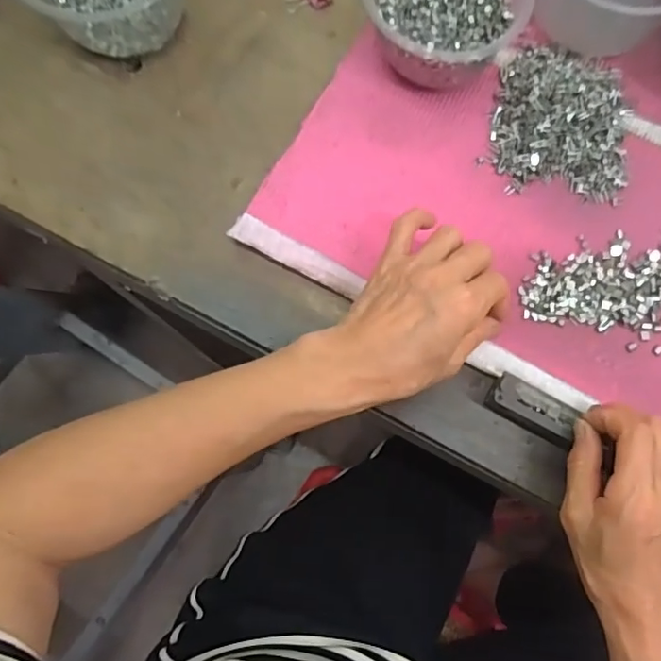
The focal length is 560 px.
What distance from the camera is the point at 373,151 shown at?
0.42 meters

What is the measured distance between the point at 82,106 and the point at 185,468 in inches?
11.37

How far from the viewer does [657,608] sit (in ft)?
0.94

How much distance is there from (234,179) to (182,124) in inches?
2.25

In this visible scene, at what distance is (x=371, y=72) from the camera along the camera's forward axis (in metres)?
0.43

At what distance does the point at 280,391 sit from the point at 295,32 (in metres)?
0.30

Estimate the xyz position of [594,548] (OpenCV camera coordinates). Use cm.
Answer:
(15.3, 12.6, 29.8)

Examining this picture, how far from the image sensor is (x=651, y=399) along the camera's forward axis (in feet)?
1.20

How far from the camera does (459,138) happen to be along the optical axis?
1.376 ft

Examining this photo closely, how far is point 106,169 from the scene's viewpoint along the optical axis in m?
0.43

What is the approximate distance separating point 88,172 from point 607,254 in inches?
14.85

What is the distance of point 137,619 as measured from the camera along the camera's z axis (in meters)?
0.96

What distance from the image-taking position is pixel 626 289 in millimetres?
381

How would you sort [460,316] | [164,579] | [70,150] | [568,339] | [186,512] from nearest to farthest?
[460,316], [568,339], [70,150], [186,512], [164,579]

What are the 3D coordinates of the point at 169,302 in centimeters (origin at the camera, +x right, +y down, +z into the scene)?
(-11.1, -1.8, 41.6)

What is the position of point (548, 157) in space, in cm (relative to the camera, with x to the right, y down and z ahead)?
(16.3, -12.8, 40.7)

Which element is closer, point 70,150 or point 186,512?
point 70,150

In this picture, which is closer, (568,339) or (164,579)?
(568,339)

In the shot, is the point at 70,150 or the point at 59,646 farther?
the point at 59,646

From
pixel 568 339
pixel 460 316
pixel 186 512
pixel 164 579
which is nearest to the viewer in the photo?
pixel 460 316

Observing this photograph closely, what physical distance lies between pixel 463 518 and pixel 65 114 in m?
0.51

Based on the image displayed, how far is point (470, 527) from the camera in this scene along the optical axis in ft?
1.92

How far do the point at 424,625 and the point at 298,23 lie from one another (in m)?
0.55
